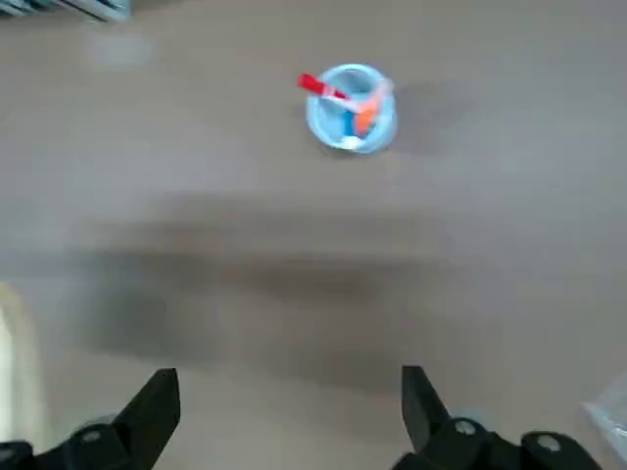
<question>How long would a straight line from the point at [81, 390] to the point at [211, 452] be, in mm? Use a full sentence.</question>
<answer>distance from the point at [81, 390] to the point at [211, 452] is roughly 302 mm</answer>
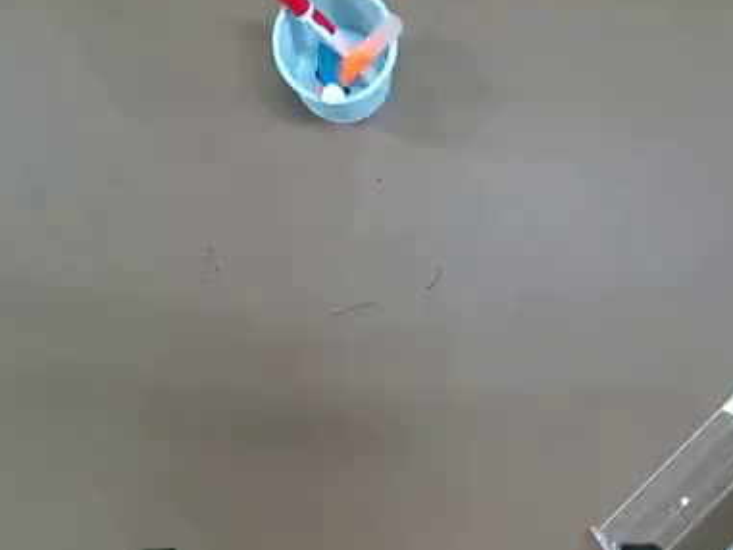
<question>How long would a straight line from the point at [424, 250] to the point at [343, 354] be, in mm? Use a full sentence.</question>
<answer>distance from the point at [424, 250] to the point at [343, 354] is roughly 114 mm</answer>
